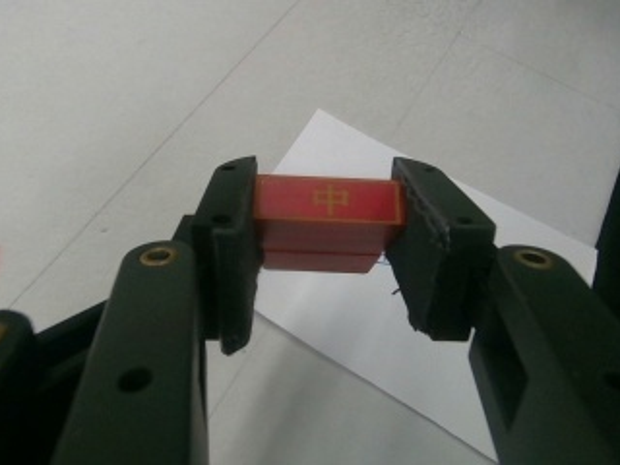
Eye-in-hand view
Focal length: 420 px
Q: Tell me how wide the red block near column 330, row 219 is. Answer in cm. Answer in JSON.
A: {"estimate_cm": 3.4}
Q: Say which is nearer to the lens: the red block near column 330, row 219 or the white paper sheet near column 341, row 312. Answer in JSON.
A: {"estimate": "red block"}
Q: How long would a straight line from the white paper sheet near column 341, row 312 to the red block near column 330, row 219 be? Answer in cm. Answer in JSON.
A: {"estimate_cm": 8.4}
